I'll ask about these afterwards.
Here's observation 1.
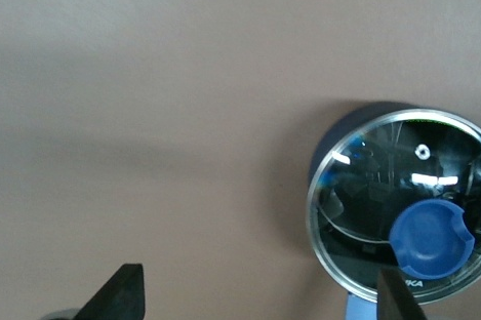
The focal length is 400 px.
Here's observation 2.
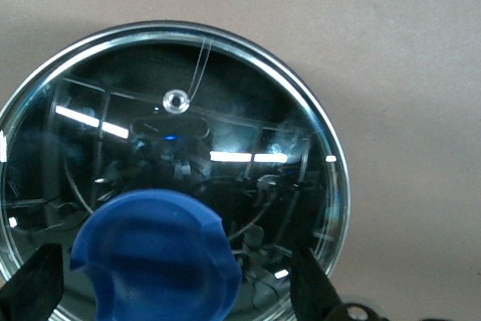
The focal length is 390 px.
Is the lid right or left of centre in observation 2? Left.
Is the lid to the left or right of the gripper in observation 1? Right.
